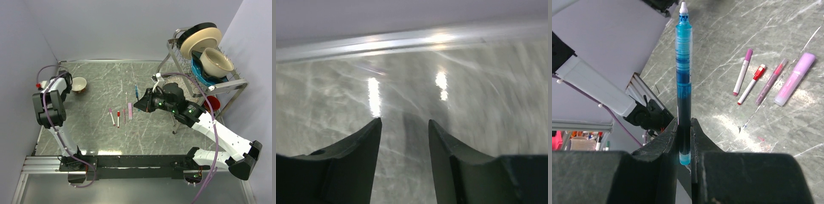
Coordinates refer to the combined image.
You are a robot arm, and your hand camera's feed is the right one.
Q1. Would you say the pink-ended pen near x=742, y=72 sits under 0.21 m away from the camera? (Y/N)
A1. N.

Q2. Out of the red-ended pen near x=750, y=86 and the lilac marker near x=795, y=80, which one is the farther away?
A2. The red-ended pen is further.

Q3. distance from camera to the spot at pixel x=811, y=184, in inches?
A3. Its depth is about 12.1 in.

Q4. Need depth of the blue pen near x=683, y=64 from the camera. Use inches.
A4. Somewhere near 3.9 in.

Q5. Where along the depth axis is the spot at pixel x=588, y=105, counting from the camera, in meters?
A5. I'd say 0.709 m.

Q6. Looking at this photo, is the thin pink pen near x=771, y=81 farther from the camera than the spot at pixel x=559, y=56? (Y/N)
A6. Y.

